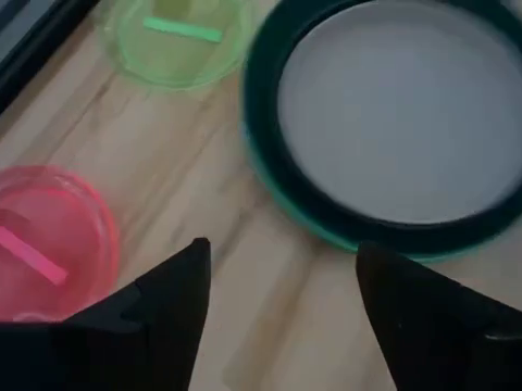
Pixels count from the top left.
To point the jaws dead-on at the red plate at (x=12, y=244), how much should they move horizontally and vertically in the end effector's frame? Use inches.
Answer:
8.3 in left; 3.0 in down
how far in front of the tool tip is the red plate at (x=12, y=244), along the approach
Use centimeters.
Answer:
15.6 cm
